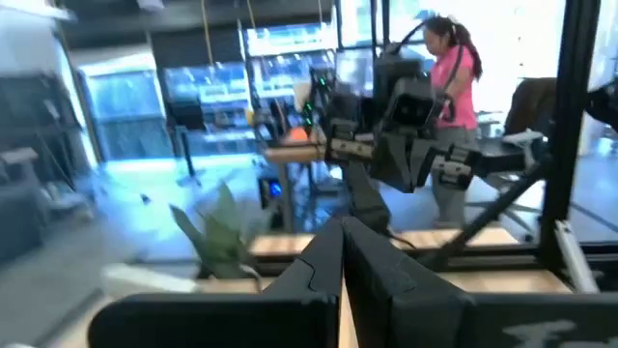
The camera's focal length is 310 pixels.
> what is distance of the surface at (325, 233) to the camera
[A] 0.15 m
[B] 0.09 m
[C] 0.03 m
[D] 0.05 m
B
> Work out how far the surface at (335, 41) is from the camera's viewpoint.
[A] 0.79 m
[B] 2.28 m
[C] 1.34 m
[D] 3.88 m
D
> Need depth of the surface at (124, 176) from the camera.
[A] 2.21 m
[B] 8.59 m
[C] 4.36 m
C
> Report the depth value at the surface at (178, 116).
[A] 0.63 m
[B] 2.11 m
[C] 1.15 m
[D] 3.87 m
D
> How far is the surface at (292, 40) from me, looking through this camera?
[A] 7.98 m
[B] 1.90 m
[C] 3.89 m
C
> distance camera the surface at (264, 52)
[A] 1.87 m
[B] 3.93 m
B
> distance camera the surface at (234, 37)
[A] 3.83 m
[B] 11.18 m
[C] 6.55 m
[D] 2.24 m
A
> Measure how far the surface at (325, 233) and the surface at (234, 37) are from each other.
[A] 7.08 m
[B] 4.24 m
B
